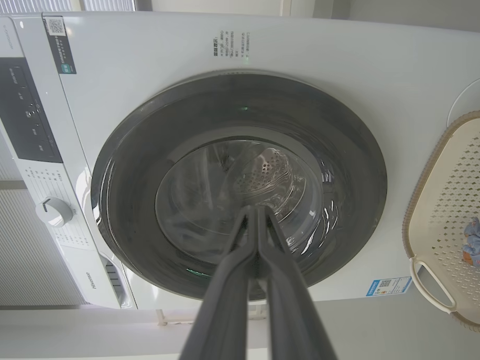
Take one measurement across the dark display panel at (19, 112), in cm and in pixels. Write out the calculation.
Actual size ≈ 14.9 cm
Opposite edges: (0, 57), (37, 160)
Size in pixels = √((37 − 0)² + (160 − 57)²) = 109 px
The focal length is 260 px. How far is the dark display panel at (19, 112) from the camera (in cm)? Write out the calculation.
Distance = focal length × actual size / size in pixels = 260 × 14.9 / 109 = 35.5 cm
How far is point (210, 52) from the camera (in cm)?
33.4
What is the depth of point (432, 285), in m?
0.451
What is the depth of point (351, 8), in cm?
97.3
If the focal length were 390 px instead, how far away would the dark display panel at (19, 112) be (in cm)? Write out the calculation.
Distance = focal length × actual size / size in pixels = 390 × 14.9 / 109 = 53.3 cm
